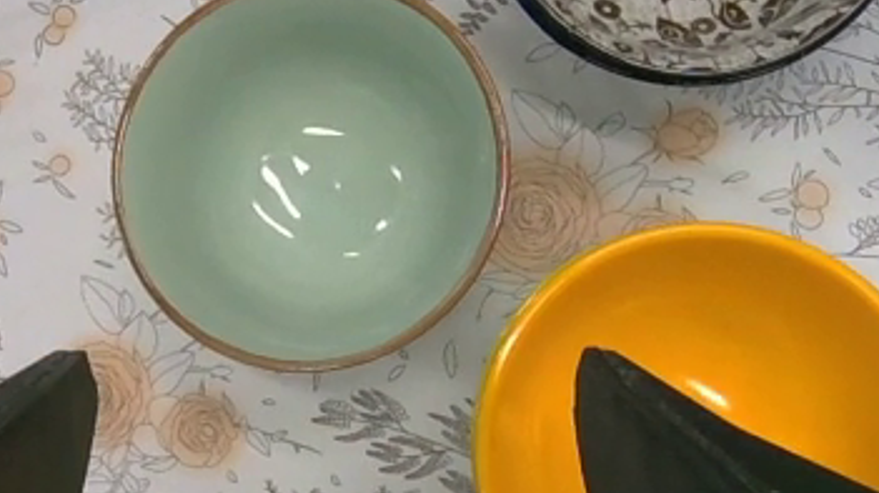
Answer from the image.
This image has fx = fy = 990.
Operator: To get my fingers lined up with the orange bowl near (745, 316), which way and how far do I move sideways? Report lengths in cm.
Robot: 10.6 right
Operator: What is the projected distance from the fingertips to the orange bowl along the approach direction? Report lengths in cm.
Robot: 6.9
